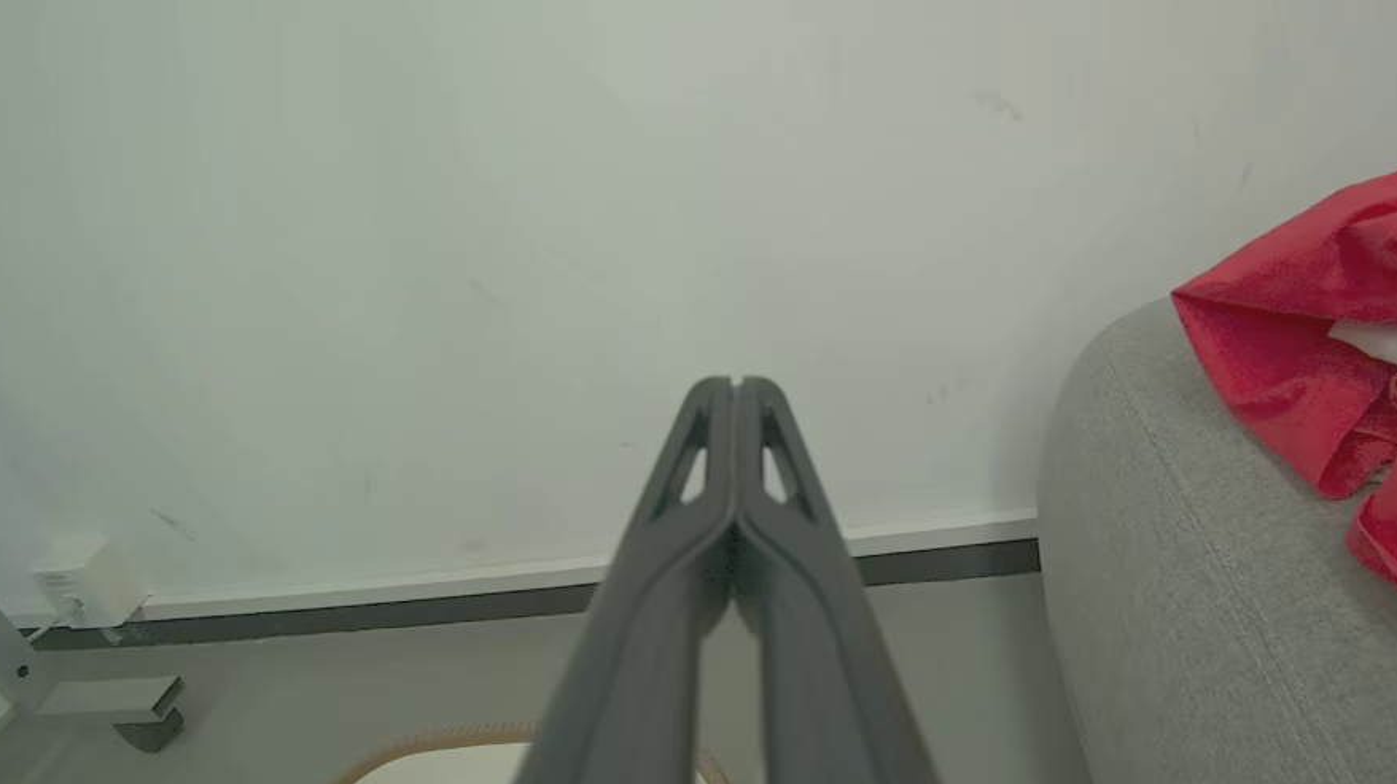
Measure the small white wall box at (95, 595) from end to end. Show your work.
Physical size ~ 11.6 cm
Opposite edges: (61, 540), (115, 626)
Apparent size = sqrt((115 - 61)**2 + (626 - 540)**2) = 102 px
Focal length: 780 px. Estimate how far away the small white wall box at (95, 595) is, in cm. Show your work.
Distance = focal length * physical size / apparent size = 780 * 11.6 / 102 = 88.7 cm
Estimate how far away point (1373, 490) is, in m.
0.25
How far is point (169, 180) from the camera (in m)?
0.64
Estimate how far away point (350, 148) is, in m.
0.60
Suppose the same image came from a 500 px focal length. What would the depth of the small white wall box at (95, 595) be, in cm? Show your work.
Distance = focal length * physical size / apparent size = 500 * 11.6 / 102 = 56.9 cm
